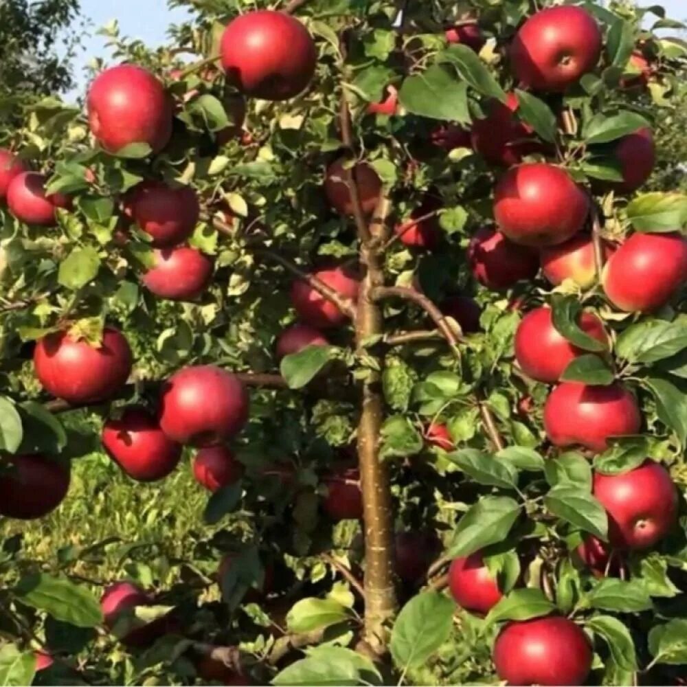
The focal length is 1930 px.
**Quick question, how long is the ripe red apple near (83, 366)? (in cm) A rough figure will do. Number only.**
8

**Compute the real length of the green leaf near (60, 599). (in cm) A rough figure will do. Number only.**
7

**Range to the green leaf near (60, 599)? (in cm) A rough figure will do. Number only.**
148

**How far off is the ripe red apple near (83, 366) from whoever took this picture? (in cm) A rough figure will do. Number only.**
160

